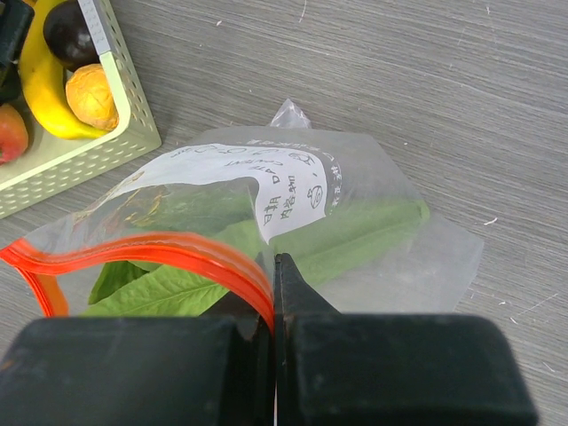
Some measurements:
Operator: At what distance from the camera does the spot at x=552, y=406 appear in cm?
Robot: 30.0 cm
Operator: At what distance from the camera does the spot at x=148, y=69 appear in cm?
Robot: 35.1 cm
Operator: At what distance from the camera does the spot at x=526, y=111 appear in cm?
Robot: 30.3 cm
